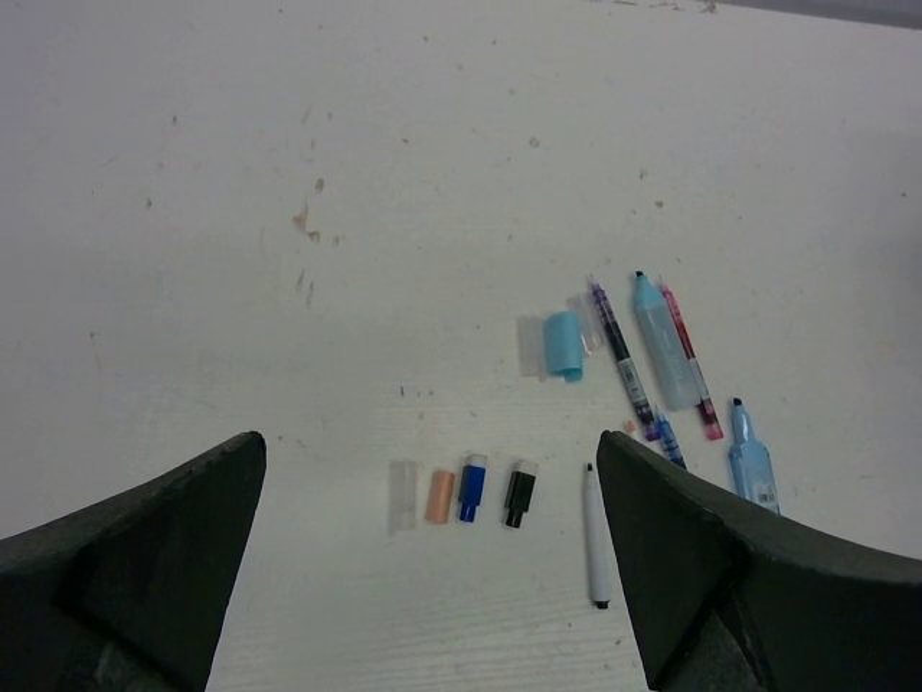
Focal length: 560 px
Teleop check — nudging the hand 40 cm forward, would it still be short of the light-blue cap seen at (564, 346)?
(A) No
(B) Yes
(A)
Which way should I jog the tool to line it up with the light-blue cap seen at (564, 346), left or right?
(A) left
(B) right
(B)
